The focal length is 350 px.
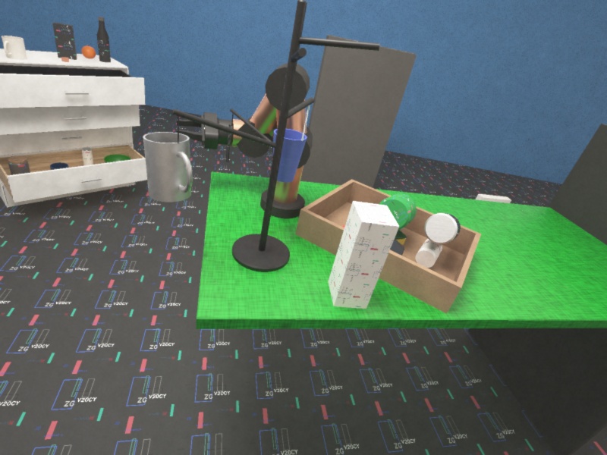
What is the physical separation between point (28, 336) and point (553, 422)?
208.5 centimetres

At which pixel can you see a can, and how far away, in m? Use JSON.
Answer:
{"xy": [441, 228], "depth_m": 0.824}

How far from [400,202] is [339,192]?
0.670 feet

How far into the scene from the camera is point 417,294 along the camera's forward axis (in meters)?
0.776

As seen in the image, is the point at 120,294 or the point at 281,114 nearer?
the point at 281,114

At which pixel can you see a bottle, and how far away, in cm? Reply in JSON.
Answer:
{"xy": [428, 253], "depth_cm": 86.4}

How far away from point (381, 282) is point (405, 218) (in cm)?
18.0

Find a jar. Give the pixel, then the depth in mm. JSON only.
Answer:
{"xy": [400, 208], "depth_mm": 871}

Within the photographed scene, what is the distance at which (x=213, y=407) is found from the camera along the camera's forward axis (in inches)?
49.61

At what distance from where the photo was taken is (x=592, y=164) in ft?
4.294

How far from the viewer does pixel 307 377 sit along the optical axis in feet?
4.725

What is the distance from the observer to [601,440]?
146.1cm

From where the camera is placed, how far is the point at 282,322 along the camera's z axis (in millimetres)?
657

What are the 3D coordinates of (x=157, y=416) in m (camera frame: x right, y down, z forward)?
(-0.500, 0.649, 1.197)

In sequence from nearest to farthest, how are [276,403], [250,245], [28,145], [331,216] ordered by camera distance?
[250,245] < [331,216] < [276,403] < [28,145]

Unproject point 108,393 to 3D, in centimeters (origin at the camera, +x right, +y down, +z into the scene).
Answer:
(-68.6, 58.4, 123.1)

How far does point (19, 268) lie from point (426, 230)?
1808 mm

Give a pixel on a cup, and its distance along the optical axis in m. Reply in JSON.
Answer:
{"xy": [290, 154], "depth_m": 0.749}

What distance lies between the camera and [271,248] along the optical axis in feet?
2.648

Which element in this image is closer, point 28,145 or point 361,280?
point 361,280

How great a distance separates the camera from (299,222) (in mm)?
882
